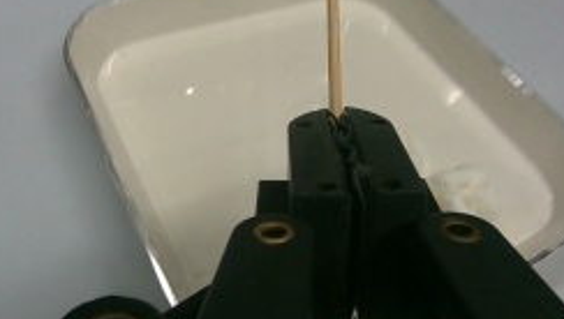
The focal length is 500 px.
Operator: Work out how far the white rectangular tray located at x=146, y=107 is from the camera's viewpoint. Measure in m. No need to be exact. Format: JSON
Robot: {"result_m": 0.18}
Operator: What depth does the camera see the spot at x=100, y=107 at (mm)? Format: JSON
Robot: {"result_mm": 170}
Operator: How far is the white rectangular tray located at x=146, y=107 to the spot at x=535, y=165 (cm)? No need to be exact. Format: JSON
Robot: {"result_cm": 15}
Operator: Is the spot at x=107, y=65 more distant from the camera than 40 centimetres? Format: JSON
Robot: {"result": false}
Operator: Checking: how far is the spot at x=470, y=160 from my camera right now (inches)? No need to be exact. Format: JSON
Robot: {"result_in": 7}
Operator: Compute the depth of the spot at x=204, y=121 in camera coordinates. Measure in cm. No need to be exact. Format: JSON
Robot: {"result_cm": 18}
